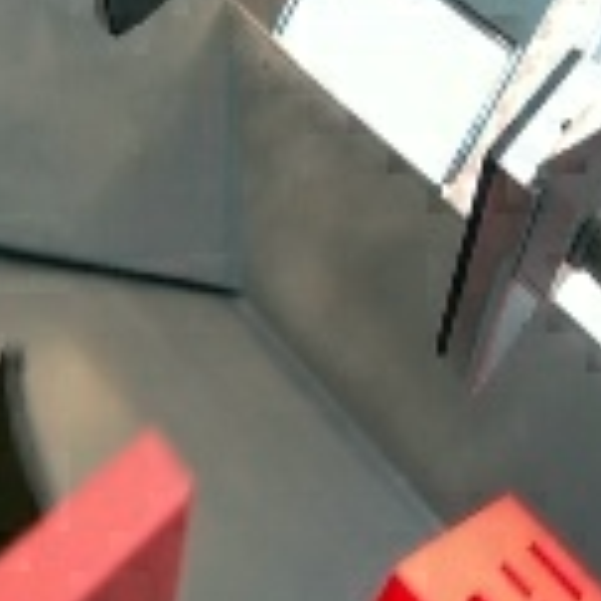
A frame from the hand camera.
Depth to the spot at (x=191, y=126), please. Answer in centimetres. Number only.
61.5
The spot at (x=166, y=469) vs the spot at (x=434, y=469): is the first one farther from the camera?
no
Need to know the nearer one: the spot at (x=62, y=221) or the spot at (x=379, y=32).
spot at (x=62, y=221)
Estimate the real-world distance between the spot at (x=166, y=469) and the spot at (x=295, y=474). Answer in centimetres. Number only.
31.4
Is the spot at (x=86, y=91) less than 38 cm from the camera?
no
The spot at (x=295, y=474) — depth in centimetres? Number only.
47.1
